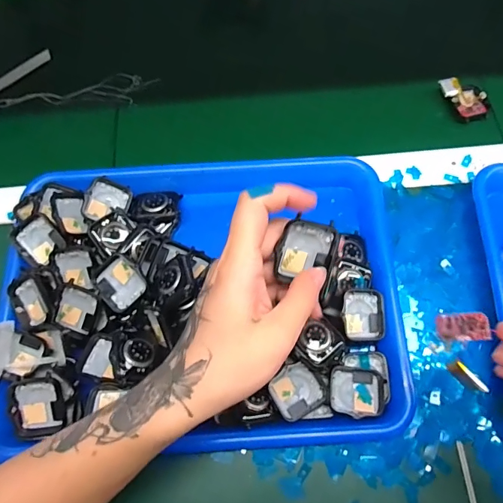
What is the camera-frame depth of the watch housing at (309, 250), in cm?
27.4
